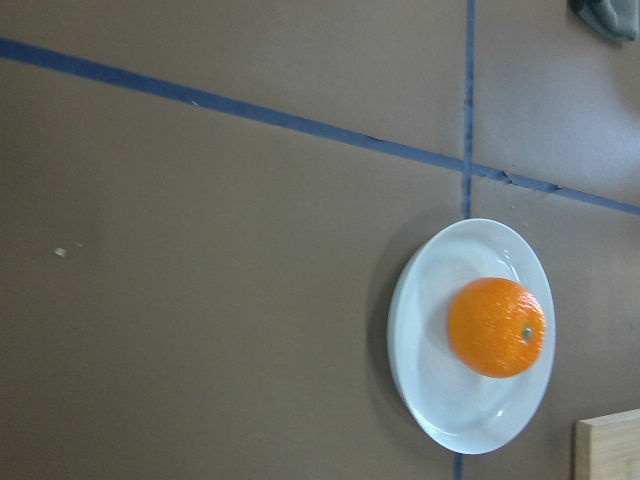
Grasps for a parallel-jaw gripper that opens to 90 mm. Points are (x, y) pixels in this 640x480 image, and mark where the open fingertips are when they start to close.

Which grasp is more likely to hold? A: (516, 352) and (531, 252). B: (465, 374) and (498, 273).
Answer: B

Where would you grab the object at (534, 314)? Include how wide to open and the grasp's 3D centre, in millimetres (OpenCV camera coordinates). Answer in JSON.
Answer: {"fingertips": [[481, 380], [493, 272]], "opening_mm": 90, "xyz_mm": [139, 69, 387]}

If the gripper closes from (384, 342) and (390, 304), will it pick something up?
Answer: No

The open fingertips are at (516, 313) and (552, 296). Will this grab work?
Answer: Yes

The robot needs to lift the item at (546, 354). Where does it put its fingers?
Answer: [[520, 341], [555, 334]]

